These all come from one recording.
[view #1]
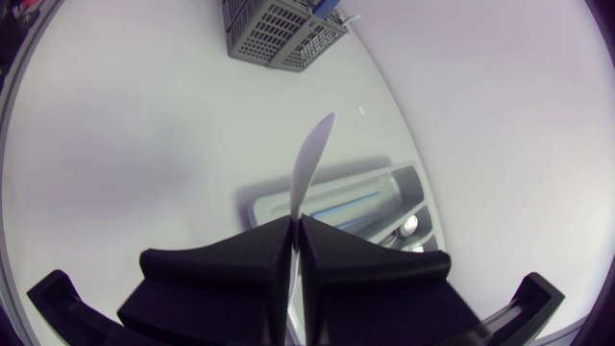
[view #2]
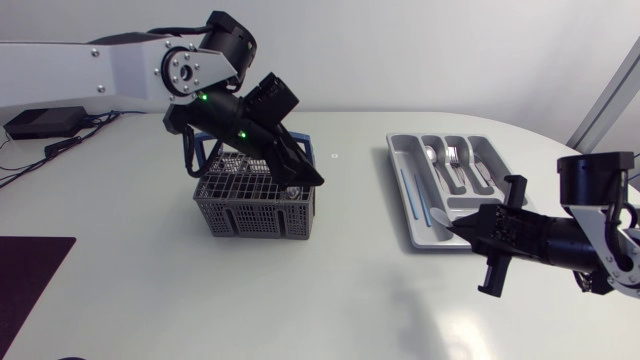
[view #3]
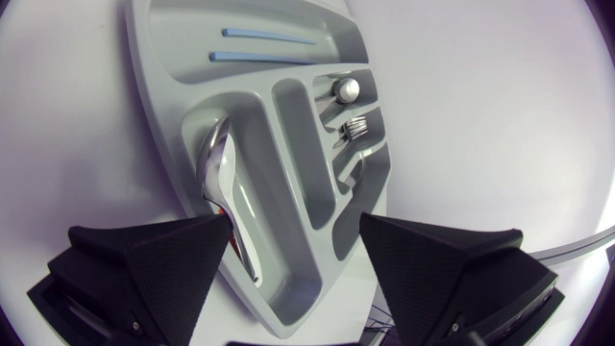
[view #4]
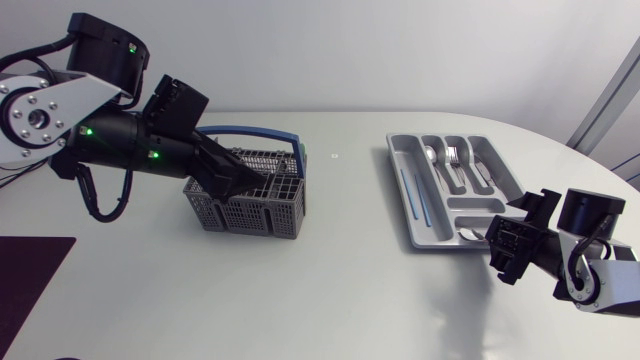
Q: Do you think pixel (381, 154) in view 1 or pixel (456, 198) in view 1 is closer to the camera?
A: pixel (381, 154) in view 1
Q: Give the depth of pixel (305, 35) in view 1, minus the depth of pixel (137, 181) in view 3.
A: 0.170 metres
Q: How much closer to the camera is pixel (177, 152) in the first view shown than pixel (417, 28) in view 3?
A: 0.251 metres
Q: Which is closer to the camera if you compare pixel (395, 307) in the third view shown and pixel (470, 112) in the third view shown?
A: pixel (395, 307) in the third view shown
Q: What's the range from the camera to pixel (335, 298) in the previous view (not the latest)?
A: 0.297 metres
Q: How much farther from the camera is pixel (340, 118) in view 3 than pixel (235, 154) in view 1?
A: 0.045 metres
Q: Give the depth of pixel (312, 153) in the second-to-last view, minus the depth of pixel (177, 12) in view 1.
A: -0.058 metres
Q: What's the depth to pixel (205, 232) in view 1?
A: 0.186 metres
